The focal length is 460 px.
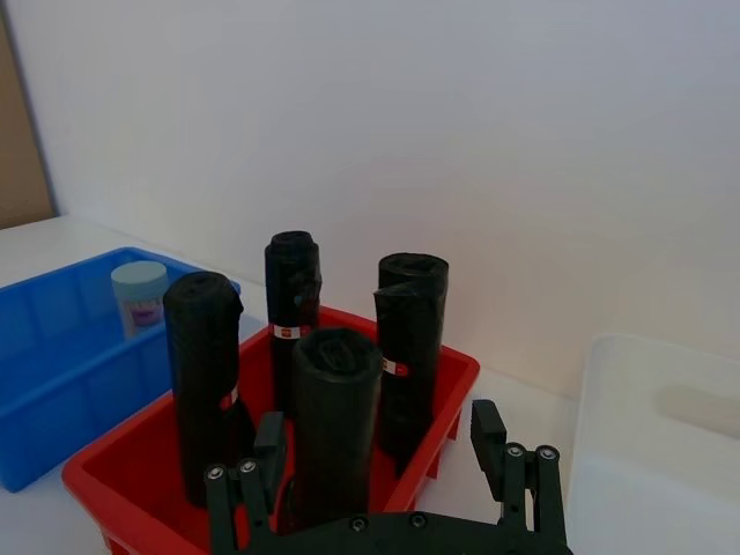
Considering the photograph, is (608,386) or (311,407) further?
(608,386)

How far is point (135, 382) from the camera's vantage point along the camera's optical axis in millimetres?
376

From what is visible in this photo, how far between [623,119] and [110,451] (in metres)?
0.42

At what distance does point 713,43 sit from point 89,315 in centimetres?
59.8

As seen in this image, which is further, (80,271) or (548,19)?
(80,271)

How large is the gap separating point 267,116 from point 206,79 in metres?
0.10

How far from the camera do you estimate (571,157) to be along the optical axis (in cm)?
36.6

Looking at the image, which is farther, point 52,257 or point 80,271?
point 52,257

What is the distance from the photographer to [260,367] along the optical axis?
379mm

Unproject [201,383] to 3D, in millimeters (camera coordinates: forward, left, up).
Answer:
(262, 96, -61)

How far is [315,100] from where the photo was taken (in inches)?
18.41

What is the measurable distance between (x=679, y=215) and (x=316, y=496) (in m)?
0.33

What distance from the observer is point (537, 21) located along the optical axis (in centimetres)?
34.5

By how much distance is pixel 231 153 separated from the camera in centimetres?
55.2

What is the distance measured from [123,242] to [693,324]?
731 mm

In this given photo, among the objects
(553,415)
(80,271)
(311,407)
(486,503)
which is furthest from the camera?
(80,271)

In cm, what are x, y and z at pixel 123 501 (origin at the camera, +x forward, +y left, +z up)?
(23.6, 12.8, -11.7)

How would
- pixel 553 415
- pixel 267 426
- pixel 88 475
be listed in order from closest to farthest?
pixel 267 426 < pixel 88 475 < pixel 553 415

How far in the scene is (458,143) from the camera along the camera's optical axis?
409 mm

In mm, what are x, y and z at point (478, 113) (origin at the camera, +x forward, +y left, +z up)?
(391, -95, 142)

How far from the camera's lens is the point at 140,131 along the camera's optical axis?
2.038 ft

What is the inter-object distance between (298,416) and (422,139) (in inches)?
11.81

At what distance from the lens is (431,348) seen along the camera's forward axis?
31.2 cm
